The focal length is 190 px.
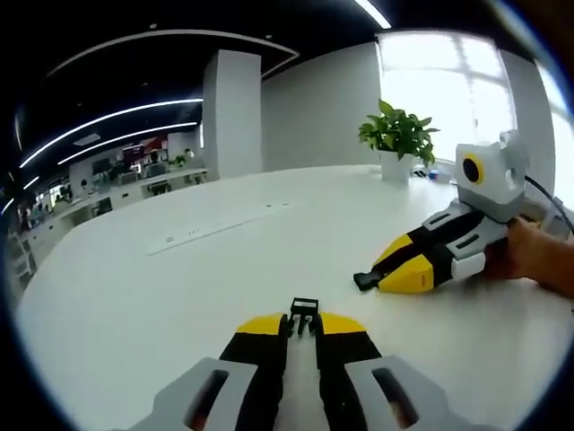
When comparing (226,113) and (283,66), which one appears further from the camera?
(283,66)

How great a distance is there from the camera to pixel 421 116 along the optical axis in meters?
1.526

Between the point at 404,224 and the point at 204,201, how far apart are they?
478 mm

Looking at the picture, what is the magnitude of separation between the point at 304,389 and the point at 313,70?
3.139 m

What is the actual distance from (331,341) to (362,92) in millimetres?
2575

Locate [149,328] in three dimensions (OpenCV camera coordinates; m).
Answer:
(-0.124, 0.087, 0.107)

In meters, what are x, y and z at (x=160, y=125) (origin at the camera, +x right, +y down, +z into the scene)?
(-3.697, -2.738, 3.672)

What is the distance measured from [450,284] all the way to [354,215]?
0.220 m

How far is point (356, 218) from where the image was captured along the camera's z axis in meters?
0.322

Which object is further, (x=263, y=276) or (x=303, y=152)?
(x=303, y=152)

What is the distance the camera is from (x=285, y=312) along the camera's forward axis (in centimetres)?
14.1

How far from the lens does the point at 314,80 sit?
2172 millimetres

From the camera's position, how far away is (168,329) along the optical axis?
111 mm

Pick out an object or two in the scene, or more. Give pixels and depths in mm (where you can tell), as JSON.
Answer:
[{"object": "potted green plant", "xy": [399, 137], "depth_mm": 605}, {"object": "bright window", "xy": [444, 90]}, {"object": "broad white bench", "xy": [134, 296]}]

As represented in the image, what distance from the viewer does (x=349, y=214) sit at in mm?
346

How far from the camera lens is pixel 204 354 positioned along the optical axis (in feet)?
0.322

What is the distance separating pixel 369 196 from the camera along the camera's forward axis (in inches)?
18.54
